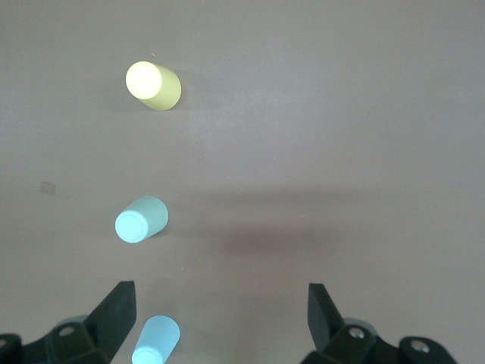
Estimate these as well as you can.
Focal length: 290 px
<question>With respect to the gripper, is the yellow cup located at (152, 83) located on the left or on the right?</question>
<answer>Left.</answer>
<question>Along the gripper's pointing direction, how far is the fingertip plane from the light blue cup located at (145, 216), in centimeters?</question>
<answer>32.1 centimeters.</answer>
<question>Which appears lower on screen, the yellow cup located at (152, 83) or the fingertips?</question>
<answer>The fingertips.</answer>
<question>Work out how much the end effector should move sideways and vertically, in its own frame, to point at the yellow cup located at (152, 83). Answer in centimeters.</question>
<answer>12.6 centimeters left; 17.7 centimeters up.</answer>
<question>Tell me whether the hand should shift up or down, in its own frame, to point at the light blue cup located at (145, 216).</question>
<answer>Down.</answer>
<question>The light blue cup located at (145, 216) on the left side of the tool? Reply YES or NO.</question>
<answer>YES.</answer>
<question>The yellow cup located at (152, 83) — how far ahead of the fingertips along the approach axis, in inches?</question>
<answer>12.0 inches.</answer>
